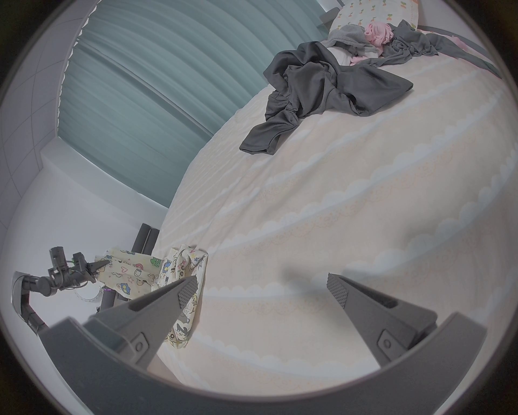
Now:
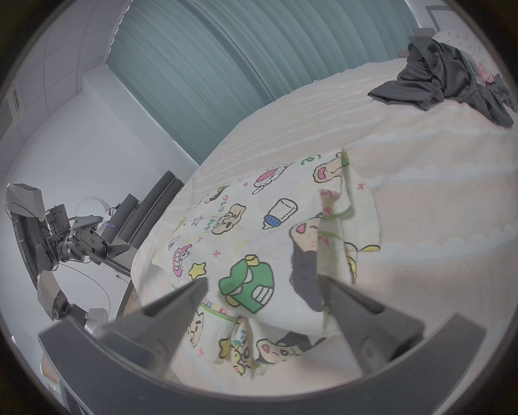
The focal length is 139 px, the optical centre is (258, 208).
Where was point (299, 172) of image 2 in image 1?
[180, 254]
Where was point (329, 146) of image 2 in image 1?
[210, 215]
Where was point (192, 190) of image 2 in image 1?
[160, 248]
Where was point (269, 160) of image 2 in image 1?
[189, 226]
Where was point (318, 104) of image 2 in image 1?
[223, 155]
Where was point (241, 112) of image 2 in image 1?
[189, 153]
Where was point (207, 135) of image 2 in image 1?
[167, 181]
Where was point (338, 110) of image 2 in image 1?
[226, 168]
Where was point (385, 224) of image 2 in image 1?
[211, 277]
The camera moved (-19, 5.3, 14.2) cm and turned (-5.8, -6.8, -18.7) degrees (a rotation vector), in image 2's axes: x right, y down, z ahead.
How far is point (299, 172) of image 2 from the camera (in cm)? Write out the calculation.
Match in image 1: (180, 254)
Lens distortion: too large to triangulate
Depth by eye ≈ 14.0 cm
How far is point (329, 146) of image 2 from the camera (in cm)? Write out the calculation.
Match in image 1: (210, 215)
Lens distortion: too large to triangulate
Depth by eye ≈ 20.3 cm
